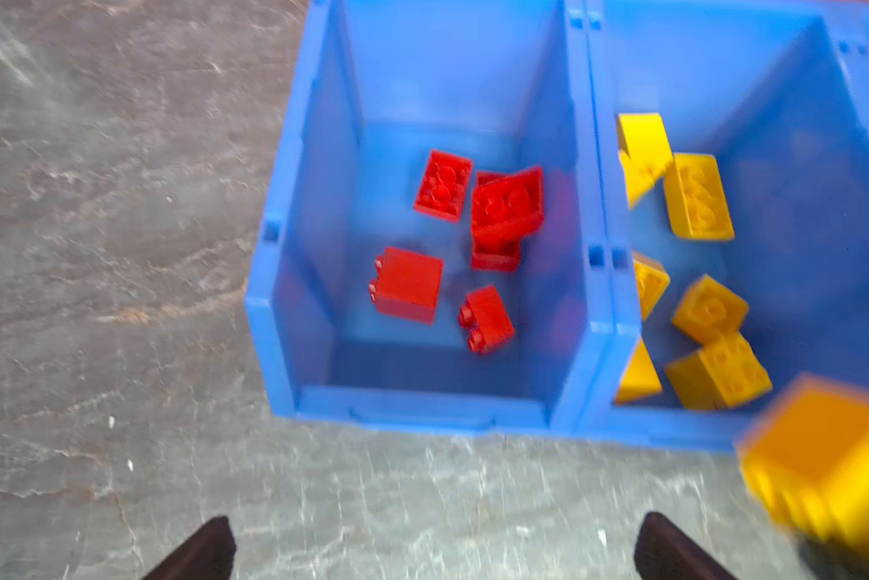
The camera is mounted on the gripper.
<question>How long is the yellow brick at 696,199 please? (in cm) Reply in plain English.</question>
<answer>6.7 cm.</answer>
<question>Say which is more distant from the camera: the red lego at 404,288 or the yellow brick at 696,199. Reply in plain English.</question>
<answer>That's the yellow brick.</answer>
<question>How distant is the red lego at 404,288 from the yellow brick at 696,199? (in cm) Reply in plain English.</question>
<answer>I'd say 22.2 cm.</answer>
